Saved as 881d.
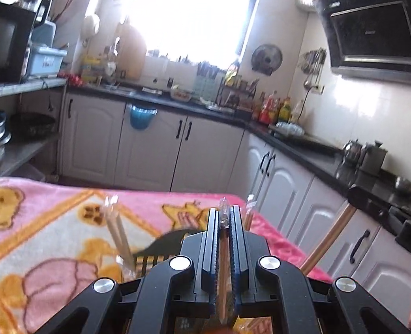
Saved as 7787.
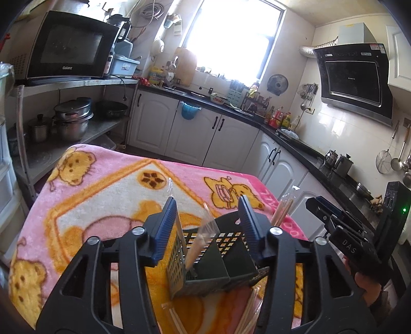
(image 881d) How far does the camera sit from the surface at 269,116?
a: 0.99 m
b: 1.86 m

b: 1.86 m

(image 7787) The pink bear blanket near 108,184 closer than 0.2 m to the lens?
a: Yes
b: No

b: No

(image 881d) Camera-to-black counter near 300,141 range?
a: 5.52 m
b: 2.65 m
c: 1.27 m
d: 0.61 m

c: 1.27 m

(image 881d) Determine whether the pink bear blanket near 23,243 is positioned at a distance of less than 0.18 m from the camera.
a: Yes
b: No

b: No

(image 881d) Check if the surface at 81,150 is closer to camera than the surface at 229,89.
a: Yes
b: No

a: Yes

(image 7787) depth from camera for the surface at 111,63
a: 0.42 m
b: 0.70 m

b: 0.70 m

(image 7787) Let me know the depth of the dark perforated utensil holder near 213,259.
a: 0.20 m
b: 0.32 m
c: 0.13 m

a: 0.20 m

